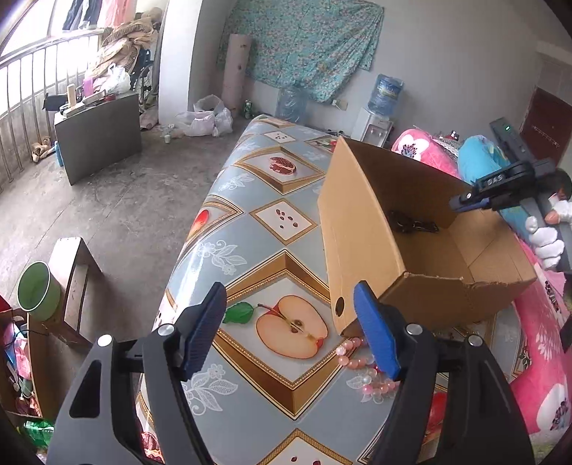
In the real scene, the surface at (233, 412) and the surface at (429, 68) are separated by 2543mm, point to point.
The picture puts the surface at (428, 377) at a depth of 47mm.
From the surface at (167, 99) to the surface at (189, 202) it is 1080mm.
